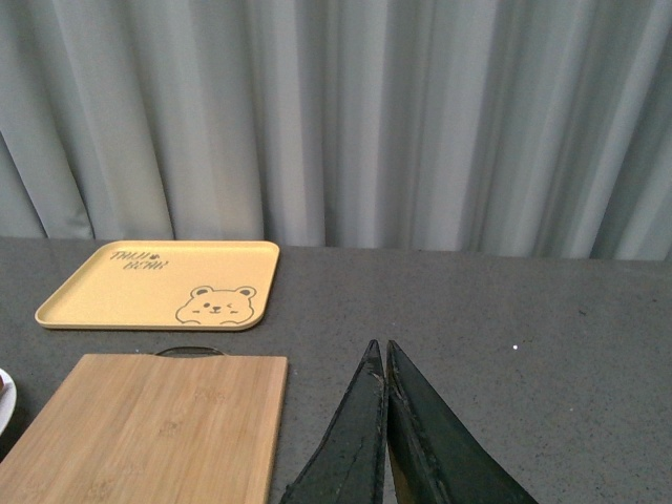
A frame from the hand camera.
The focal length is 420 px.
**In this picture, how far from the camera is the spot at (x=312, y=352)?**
50.7 cm from the camera.

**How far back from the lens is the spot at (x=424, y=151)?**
About 67.2 cm.

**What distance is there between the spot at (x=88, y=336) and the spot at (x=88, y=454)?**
I get 19.9 cm.

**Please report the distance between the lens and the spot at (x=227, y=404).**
Its depth is about 41.4 cm.

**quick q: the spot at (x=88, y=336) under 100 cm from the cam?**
Yes

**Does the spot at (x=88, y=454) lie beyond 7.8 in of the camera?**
Yes

